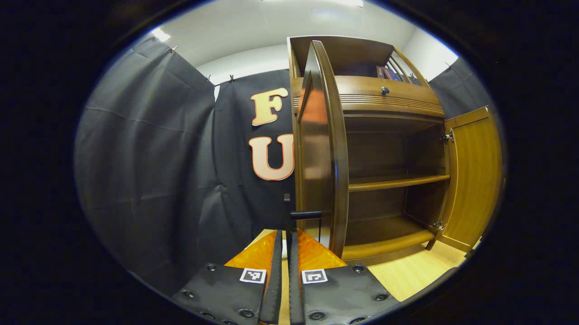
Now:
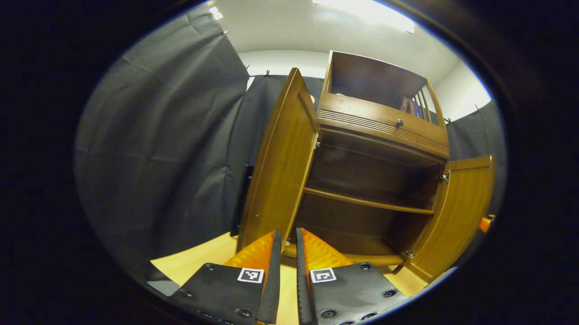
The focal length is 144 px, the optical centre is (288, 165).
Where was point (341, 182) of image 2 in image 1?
hidden
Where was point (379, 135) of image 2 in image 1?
[368, 108]
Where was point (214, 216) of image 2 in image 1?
[226, 236]
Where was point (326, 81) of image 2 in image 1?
[292, 67]
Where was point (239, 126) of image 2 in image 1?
[219, 139]
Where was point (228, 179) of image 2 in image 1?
[225, 197]
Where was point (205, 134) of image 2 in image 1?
[186, 157]
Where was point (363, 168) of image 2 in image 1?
[360, 148]
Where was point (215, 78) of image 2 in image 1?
[178, 98]
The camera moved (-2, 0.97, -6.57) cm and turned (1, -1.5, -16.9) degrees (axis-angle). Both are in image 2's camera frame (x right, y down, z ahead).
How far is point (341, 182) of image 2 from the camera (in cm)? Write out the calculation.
In image 1: hidden, so can't triangulate
Depth by eye ≈ 76.4 cm
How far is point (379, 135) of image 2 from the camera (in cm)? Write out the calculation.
In image 1: (368, 108)
Lens distortion: too large to triangulate
Depth by eye ≈ 39.9 cm
